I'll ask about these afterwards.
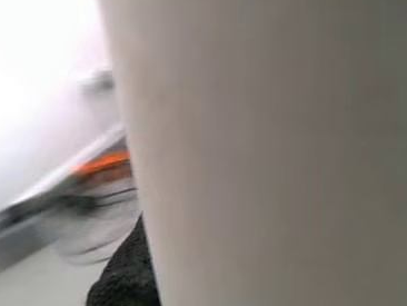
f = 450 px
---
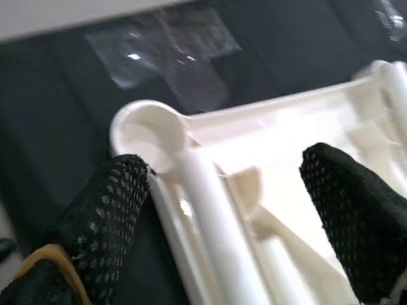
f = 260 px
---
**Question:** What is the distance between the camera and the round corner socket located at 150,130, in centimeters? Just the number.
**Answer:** 21.0

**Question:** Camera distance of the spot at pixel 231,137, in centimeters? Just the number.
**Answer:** 22.6

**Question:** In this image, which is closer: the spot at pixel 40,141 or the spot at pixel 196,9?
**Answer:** spot at pixel 40,141

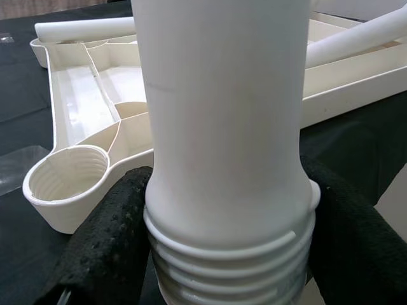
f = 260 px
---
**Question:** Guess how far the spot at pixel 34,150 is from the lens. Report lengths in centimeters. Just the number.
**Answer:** 23.4

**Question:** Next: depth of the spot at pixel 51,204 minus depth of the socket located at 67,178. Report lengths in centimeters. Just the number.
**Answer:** -2.4

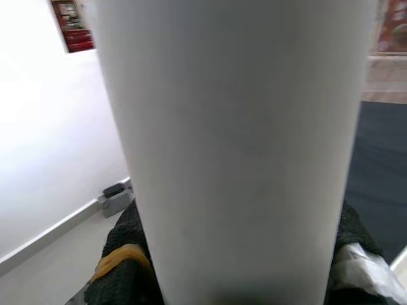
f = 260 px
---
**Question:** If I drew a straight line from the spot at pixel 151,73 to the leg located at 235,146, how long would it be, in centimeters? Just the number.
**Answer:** 2.1

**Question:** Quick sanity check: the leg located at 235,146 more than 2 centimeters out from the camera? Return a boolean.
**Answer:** True

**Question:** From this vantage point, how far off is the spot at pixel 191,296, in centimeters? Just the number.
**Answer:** 6.2

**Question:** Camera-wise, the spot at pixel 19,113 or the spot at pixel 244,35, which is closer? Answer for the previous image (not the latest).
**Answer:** spot at pixel 244,35

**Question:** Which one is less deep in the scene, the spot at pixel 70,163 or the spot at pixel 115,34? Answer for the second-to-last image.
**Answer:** spot at pixel 70,163

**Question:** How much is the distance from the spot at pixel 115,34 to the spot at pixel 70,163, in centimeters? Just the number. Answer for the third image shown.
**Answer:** 30.6

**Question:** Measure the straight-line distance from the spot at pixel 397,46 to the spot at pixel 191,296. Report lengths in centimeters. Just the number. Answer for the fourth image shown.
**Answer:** 117.5

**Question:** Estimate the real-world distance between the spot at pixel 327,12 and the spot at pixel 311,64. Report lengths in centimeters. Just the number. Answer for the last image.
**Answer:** 0.8

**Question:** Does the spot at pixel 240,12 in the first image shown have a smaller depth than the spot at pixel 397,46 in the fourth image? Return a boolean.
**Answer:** True

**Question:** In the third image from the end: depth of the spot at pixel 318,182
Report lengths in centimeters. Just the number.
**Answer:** 8.7

